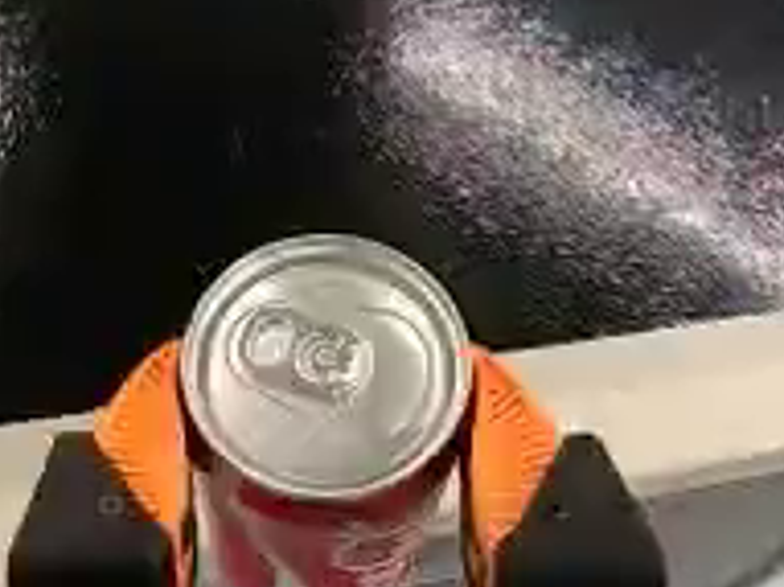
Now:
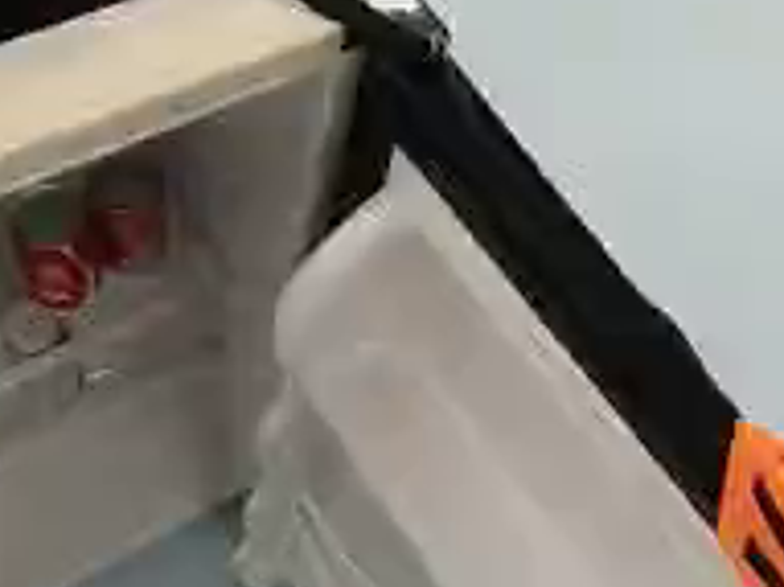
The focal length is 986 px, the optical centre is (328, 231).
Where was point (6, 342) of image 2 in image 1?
hidden
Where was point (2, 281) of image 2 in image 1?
hidden
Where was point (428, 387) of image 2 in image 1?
out of view
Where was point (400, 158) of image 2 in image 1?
out of view
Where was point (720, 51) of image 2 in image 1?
out of view
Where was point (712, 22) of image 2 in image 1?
out of view
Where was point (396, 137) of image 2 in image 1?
out of view
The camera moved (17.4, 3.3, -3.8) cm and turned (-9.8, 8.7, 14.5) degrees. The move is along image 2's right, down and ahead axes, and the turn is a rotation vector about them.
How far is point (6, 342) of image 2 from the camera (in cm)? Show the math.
Same point in image 1: hidden, so can't triangulate
Depth by eye ≈ 76.0 cm
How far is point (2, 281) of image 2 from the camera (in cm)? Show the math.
Same point in image 1: hidden, so can't triangulate
Depth by eye ≈ 77.9 cm
